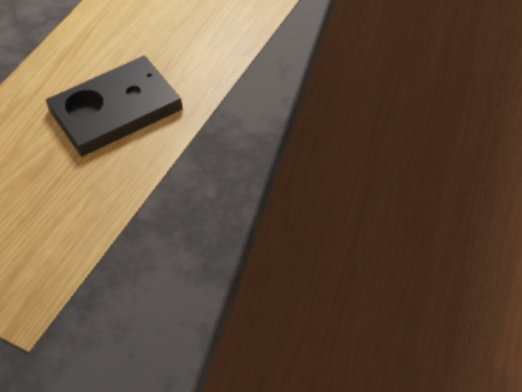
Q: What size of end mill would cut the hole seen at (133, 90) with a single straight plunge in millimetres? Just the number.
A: 14
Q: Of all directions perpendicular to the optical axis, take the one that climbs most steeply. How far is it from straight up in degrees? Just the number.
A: 50
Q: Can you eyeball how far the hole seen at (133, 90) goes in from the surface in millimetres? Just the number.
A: 5
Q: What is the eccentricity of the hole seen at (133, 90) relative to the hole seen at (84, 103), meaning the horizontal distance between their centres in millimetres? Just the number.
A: 46
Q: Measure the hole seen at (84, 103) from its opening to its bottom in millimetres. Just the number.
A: 13
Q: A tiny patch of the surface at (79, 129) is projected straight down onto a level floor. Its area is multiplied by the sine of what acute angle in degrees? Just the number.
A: 89
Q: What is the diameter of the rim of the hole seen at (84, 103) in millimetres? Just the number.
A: 36
